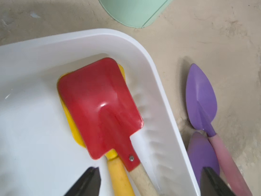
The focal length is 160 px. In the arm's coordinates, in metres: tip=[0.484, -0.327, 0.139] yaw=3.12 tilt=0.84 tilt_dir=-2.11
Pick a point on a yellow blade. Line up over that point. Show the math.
Yellow blade: pixel (74, 130)
Going straight down, the gripper lands at: (110, 152)
Offset right in the image ≈ -0.036 m
Offset up in the image ≈ 0.022 m
Image right, in the arm's axes = (cos(yaw), sin(yaw)) = (cos(3.12), sin(3.12)) = (-1.000, 0.022)
Image up, in the arm's axes = (-sin(yaw), cos(yaw)) = (-0.022, -1.000)
Move = offset right × image right + offset up × image up = -0.036 × (-1.000, 0.022) + 0.022 × (-0.022, -1.000) = (0.036, -0.023) m
Target = tip + move = (0.484, -0.327) + (0.036, -0.023) = (0.520, -0.350) m
Distance to move = √(0.036² + (-0.023)²) = 0.043 m
Lined up to begin with (within 0.02 m)? 0.043 ≥ 0.02, so no
